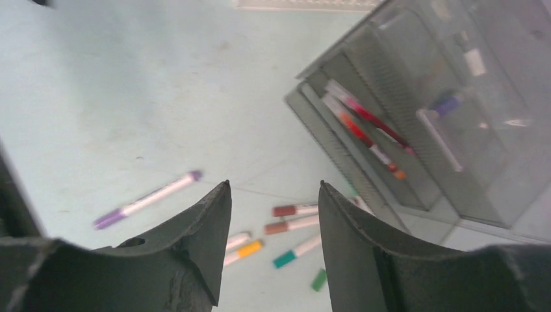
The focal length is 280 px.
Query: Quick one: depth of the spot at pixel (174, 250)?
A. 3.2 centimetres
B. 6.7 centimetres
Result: B
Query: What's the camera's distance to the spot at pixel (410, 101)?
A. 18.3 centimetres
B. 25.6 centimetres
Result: B
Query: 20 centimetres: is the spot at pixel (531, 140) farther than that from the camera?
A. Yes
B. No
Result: A
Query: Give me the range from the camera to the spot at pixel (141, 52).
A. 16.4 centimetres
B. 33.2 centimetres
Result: B
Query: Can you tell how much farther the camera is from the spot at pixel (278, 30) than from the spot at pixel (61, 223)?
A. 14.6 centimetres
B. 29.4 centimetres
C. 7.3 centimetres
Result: C
